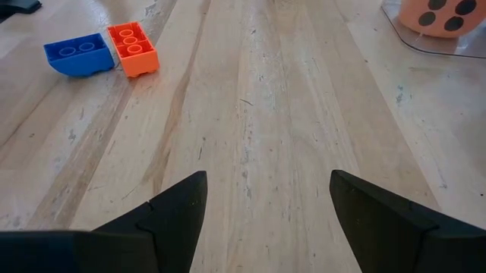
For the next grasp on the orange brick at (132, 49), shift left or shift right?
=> left
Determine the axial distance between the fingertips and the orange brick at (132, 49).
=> 6 in
